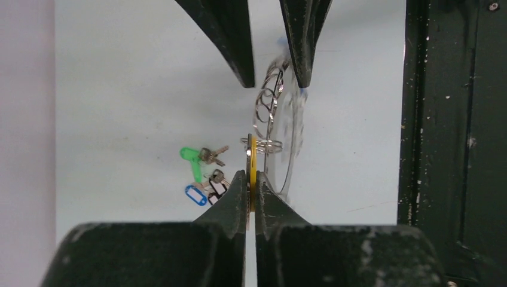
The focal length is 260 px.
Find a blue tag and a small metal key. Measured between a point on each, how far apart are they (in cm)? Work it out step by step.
Blue tag: at (194, 194), depth ~ 48.5 cm
Small metal key: at (208, 155), depth ~ 47.3 cm
Gap across the image ~ 7.8 cm
Depth gap = 48.5 - 47.3 = 1.2 cm
Straight-line distance = sqrt(gap across the image**2 + depth gap**2) = sqrt(7.8**2 + 1.2**2) = 7.9 cm
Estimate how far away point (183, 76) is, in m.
0.488
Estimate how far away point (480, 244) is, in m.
0.362
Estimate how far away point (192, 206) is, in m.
0.491
